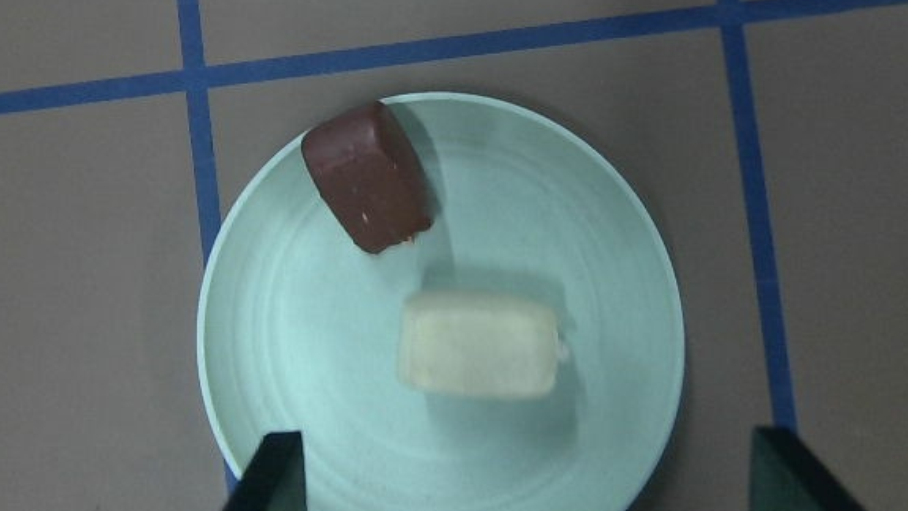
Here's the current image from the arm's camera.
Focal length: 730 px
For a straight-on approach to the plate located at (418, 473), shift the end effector 3.4 centimetres to the left and 8.6 centimetres down.
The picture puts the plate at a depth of 31.8 centimetres.
